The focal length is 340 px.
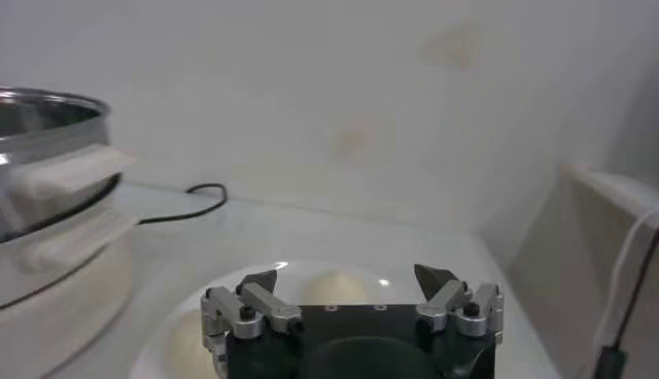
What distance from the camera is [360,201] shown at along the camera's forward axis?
2.076ft

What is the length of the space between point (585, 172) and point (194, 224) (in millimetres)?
687

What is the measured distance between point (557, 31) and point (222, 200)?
2.033ft

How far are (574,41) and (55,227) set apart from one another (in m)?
0.688

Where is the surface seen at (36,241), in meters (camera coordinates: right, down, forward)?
(-0.244, 0.038, 0.277)

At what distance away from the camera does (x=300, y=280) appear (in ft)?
1.547

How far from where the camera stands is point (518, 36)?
1.657ft

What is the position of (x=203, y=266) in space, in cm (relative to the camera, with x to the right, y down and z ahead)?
(-19.0, 10.4, 49.9)

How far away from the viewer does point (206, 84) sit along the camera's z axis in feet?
1.884

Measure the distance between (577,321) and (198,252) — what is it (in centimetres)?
75.1

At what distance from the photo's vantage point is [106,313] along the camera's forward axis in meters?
0.371

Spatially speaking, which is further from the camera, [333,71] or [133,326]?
[333,71]

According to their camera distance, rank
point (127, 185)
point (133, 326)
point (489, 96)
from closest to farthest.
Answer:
point (133, 326), point (489, 96), point (127, 185)

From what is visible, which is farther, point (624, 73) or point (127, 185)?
point (127, 185)

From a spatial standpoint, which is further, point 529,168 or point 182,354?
point 529,168

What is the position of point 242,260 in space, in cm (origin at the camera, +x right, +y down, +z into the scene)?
(-14.0, 10.0, 52.8)

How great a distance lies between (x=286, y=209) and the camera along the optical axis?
0.701 metres

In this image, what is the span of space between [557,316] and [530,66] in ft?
1.674

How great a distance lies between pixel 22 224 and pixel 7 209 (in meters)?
0.016

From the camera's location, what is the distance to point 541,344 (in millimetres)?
452

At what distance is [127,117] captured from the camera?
61.1 centimetres

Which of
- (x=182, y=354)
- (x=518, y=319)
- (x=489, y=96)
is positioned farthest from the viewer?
(x=489, y=96)

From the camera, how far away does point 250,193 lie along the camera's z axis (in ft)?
2.117
